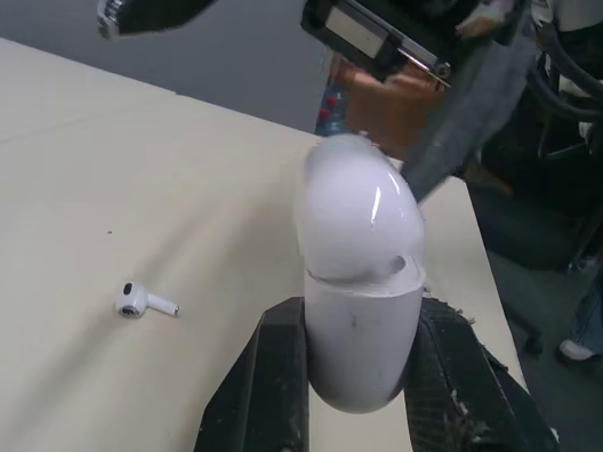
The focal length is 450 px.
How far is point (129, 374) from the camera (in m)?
0.181
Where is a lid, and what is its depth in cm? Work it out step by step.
Pixel: (353, 217)
Endpoints: (297, 211), (417, 206)
Apparent size = sqrt((417 - 297)^2 + (211 - 206)^2) = 120 px
True size ≈ 1.9 cm
Depth = focal length * true size / apparent size = 450 * 1.9 / 120 = 7.1 cm
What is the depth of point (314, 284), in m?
0.072
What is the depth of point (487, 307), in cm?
31.2
